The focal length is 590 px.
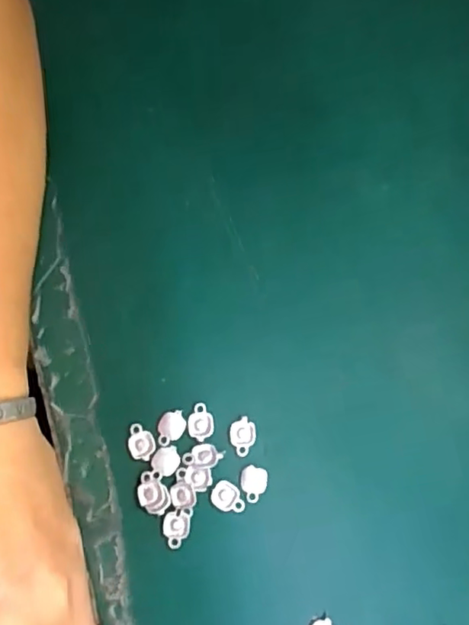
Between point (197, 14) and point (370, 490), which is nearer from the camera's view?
point (370, 490)

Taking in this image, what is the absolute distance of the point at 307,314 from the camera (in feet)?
0.792

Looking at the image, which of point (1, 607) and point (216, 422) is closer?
point (1, 607)

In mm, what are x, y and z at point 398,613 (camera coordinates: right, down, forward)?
(59, 108, 210)

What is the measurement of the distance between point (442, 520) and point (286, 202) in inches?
5.53

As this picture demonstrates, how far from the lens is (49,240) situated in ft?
0.814

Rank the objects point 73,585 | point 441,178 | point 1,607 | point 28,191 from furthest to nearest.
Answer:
point 441,178 > point 28,191 > point 73,585 > point 1,607

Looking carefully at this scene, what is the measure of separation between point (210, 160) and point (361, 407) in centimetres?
12.2

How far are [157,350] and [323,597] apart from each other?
0.111m

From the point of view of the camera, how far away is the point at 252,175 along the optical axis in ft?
0.843

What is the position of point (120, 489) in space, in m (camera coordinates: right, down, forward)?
(-0.043, 0.067, 0.220)

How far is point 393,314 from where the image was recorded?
240 millimetres

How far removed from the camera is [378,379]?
233 millimetres

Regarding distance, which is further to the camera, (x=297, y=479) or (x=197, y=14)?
(x=197, y=14)

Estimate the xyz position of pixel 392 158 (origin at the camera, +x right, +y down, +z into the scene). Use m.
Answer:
(0.067, -0.066, 0.255)

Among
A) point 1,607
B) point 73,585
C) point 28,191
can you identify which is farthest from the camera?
point 28,191

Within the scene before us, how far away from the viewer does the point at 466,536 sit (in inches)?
8.57

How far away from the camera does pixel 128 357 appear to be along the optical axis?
0.767 feet

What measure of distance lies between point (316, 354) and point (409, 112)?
0.115 meters

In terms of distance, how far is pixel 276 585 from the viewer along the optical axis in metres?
0.212

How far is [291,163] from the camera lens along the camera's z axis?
0.257m

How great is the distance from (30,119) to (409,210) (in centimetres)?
15.7

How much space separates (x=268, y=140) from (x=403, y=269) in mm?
80
